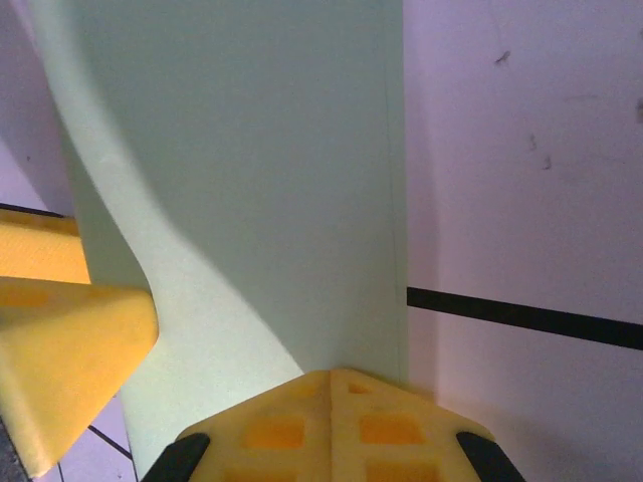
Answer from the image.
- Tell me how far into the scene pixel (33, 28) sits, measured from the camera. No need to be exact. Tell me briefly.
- It's about 0.14 m away.
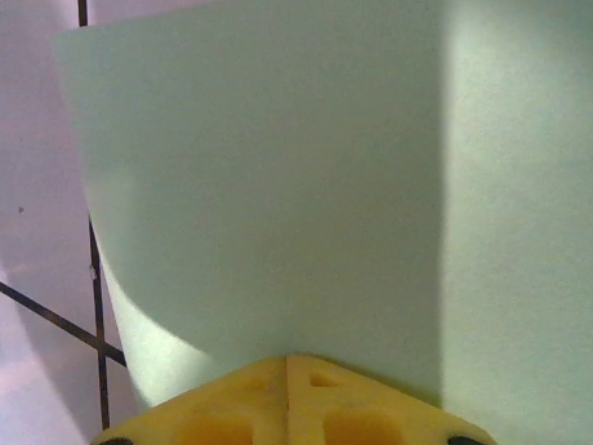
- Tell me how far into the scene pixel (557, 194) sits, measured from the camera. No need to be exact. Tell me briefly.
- It's about 0.06 m away.
